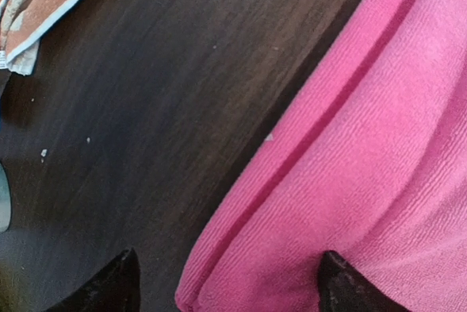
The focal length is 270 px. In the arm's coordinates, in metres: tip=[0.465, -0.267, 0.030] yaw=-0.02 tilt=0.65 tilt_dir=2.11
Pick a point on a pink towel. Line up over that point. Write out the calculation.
Pink towel: at (363, 176)
Spot straight below the gripper: (229, 268)
Offset right in the image ~ 0.047 m
Offset up in the image ~ 0.036 m
Image right, in the arm's axes = (cos(yaw), sin(yaw)) = (cos(-0.02), sin(-0.02)) = (1.000, -0.020)
Image up, in the arm's axes = (-sin(yaw), cos(yaw)) = (0.020, 1.000)
Move = offset right * image right + offset up * image up = 0.047 * (1.000, -0.020) + 0.036 * (0.020, 1.000) = (0.048, 0.035) m
Goal = tip + move = (0.465, -0.267) + (0.048, 0.035) = (0.513, -0.232) m
Length of the move = sqrt(0.048**2 + 0.035**2) = 0.059 m
Already lined up (within 0.02 m)? 0.059 >= 0.02, so no
